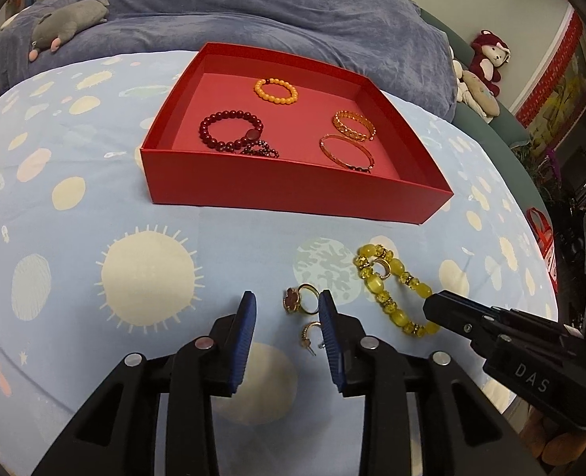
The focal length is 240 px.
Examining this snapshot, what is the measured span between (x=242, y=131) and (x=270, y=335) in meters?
0.18

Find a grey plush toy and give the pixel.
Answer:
[68, 22]

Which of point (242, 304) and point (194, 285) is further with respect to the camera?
point (194, 285)

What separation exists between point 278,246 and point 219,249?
0.128ft

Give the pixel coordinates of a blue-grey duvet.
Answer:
[286,20]

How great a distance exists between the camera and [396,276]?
18.0 cm

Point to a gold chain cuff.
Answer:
(354, 126)

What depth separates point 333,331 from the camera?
0.09 m

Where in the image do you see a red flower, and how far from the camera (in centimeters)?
(295, 299), 14.6 centimeters

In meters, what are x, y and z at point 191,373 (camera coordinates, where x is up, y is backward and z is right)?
(-0.041, -0.061, -0.030)

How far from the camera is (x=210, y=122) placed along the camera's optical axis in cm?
20.7

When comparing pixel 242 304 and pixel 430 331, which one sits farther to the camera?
pixel 430 331

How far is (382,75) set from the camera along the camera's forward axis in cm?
78.3

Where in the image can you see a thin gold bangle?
(347, 152)

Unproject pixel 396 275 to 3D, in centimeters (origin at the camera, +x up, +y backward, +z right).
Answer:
(-3.0, -18.0, 8.2)

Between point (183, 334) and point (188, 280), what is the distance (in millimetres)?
32

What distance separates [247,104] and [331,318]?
24.4 cm

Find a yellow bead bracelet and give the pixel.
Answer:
(394,289)

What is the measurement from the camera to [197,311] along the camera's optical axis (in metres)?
0.12

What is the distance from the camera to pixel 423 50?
2.890 ft

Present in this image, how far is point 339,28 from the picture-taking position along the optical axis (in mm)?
848

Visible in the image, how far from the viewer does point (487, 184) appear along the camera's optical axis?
15.00 inches

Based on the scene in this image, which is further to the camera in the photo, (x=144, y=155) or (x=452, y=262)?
(x=452, y=262)
